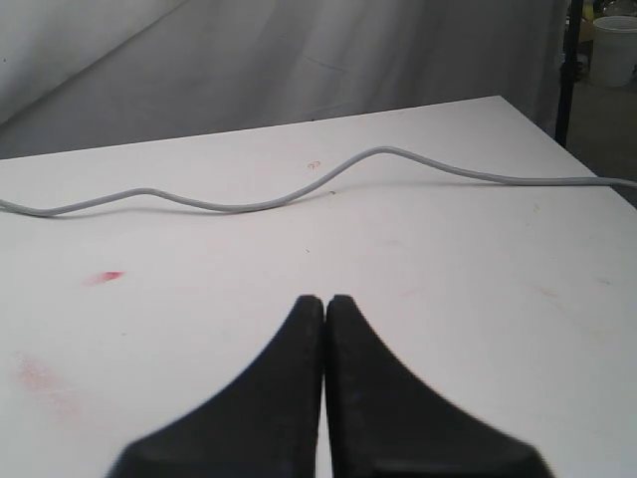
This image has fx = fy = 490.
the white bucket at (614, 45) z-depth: 2618 millimetres
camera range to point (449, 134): 611 millimetres
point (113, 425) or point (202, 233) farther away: Point (202, 233)
